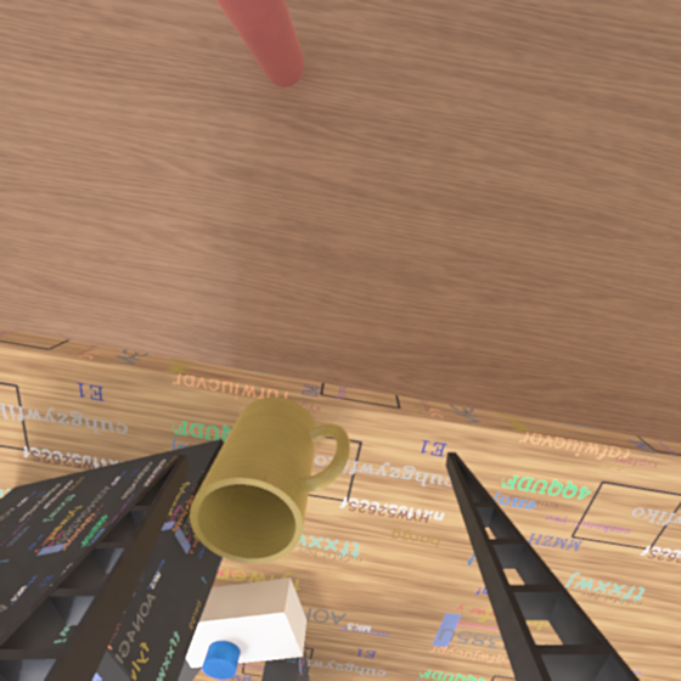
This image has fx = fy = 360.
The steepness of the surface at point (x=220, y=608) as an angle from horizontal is 90 deg.
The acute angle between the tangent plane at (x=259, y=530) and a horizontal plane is 90 deg.
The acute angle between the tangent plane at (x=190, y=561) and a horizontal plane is 90 deg.
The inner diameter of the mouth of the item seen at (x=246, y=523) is 62 mm.
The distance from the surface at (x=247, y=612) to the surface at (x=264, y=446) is 231 mm.
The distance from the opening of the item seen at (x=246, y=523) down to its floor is 88 mm.
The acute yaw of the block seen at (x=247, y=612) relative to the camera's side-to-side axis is 13 deg.
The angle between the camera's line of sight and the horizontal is 69 deg.
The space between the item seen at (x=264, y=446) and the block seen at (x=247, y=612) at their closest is 146 mm.
